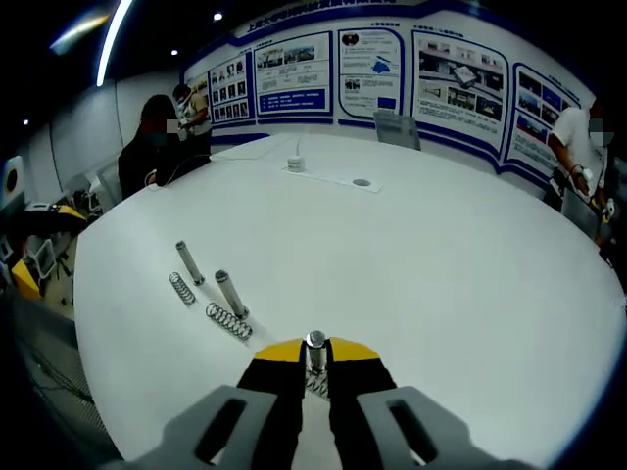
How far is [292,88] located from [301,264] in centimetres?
256.5

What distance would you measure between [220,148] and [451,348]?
4.07 m

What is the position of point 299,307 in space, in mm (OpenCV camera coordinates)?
(-17, 64, 194)

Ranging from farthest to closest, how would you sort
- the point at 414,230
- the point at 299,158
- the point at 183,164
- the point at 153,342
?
the point at 183,164
the point at 299,158
the point at 414,230
the point at 153,342

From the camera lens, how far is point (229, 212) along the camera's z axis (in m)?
0.34

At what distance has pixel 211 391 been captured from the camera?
0.394ft

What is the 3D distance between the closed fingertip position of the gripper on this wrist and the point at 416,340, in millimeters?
99

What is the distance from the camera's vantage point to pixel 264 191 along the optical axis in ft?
1.35

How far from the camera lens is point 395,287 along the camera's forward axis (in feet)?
0.69

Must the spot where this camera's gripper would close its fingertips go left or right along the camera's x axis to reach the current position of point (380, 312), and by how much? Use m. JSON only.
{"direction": "right", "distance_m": 0.058}

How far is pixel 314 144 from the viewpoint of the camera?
781 millimetres

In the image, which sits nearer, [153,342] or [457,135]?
[153,342]

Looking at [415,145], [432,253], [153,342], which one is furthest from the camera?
[415,145]

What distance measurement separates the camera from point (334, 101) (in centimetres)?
185.5

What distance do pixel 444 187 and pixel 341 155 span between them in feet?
1.14

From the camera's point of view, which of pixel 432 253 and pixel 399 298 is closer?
pixel 399 298

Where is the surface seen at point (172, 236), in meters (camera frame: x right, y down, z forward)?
(-0.247, -0.010, 0.292)

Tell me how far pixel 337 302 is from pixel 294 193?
260 mm

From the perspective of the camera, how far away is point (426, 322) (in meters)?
0.17

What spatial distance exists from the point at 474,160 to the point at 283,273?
2.14 m

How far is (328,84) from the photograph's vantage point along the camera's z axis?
69.10 inches

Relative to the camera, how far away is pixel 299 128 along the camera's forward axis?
90.06 inches

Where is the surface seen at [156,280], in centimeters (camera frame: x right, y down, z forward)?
(-21.7, 5.2, 21.3)

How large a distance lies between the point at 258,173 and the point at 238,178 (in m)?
0.05

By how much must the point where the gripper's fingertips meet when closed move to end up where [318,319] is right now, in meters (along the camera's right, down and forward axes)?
(-0.002, 0.011, 0.058)

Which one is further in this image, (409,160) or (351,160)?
(409,160)

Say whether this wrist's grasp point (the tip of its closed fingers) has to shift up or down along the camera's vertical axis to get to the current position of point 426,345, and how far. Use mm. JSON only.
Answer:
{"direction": "down", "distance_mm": 33}
